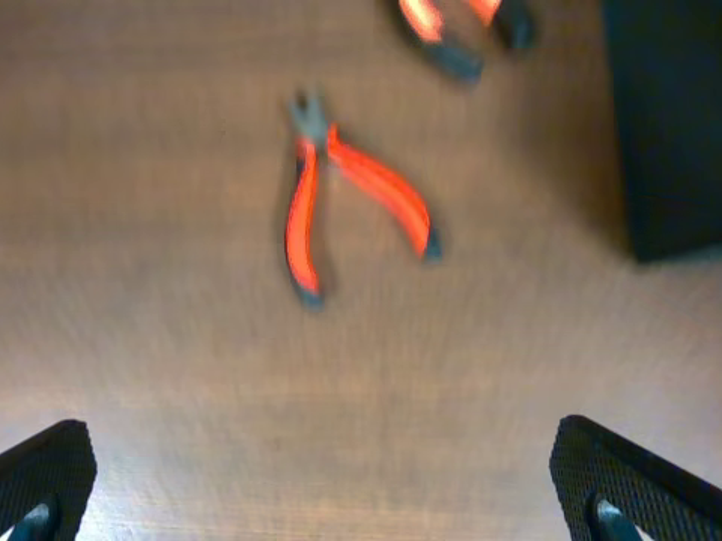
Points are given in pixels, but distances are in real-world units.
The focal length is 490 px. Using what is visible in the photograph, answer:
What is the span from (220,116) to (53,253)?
0.113 metres

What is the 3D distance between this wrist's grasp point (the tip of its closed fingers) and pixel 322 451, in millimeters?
147

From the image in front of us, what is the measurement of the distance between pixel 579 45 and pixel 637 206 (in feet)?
0.299

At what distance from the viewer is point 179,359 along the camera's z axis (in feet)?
0.776

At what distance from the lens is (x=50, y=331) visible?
23.7cm

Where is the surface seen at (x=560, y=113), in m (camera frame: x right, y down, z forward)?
(0.102, -0.081, 0.257)

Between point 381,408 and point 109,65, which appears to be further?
point 109,65

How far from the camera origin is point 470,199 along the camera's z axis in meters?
0.250

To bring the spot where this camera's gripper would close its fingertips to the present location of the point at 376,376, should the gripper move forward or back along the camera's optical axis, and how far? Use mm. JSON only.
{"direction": "forward", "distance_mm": 143}

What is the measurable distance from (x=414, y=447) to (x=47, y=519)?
7.02 inches

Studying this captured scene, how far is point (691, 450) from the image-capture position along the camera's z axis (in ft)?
0.770

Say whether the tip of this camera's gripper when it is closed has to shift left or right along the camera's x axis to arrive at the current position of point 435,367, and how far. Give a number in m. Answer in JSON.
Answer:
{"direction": "right", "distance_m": 0.043}

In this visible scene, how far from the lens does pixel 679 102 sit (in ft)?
0.690

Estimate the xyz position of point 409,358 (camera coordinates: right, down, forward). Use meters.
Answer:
(0.023, 0.043, 0.239)

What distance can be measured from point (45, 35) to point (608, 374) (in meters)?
0.346

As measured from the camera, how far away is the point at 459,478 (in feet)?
0.759

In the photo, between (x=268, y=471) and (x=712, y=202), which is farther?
(x=268, y=471)

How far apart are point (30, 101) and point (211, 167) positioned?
0.110 metres

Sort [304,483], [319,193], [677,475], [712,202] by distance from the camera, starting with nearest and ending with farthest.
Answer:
[677,475] → [712,202] → [304,483] → [319,193]

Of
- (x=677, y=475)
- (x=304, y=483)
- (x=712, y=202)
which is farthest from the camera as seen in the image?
(x=304, y=483)

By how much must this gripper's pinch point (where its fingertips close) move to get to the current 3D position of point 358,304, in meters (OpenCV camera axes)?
(0.006, -0.017, 0.147)

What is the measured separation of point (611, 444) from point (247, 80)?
0.242 m

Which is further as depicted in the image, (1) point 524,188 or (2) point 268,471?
(1) point 524,188

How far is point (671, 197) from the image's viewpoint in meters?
0.215

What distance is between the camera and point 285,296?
0.242 metres

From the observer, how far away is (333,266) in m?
0.244

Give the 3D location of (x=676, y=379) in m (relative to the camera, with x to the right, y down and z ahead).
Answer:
(0.148, 0.051, 0.239)
